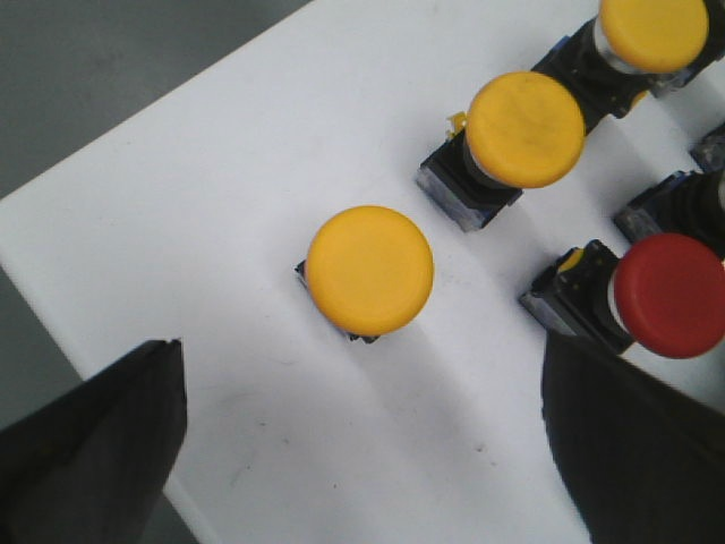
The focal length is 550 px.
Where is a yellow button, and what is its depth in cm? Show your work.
Position in the image: (368, 266)
Edge pixels: (324, 224), (415, 315)
Span in pixels = √((415 − 324)² + (315 − 224)²) = 129 px
Real span ≈ 3.7 cm
Distance = focal length × real span / span in pixels = 550 × 3.7 / 129 = 15.8 cm
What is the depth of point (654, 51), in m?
0.183
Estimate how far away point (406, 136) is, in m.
0.247
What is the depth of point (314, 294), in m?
0.159
